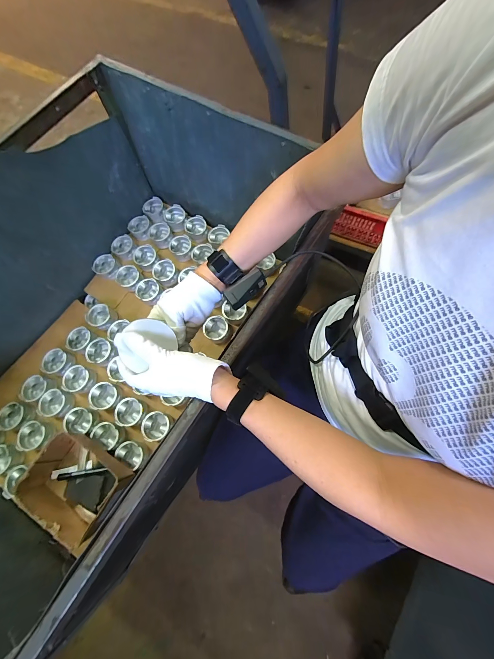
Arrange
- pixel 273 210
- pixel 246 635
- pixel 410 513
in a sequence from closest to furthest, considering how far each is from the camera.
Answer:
1. pixel 410 513
2. pixel 273 210
3. pixel 246 635

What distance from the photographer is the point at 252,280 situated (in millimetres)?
399

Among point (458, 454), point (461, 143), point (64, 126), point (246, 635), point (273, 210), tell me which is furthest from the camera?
point (246, 635)

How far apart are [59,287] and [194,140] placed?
2.033 feet

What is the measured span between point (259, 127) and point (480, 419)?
62.4 cm

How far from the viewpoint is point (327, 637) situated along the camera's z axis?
29.75 inches

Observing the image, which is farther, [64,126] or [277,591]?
[277,591]

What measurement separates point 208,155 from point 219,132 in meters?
0.10

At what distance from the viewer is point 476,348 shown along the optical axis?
17.1 cm

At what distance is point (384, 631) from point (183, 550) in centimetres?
65.7

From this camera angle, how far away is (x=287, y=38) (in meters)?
1.66

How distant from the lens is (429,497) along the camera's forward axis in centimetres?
20.9

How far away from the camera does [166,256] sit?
0.94m

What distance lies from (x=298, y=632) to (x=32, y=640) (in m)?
0.83

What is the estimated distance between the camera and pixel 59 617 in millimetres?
302

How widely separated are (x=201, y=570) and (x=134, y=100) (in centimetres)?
140.9

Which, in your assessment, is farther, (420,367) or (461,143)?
(420,367)

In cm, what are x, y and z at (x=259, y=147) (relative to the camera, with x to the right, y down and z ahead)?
(2.9, -41.2, 58.9)

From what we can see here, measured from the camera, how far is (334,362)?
0.38 meters

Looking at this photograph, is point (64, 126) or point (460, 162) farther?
point (64, 126)

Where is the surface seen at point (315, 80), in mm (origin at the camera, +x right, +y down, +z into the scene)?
(405, -1464, 1540)

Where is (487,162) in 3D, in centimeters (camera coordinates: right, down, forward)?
(13.9, -9.6, 14.9)

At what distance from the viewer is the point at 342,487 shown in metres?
0.25
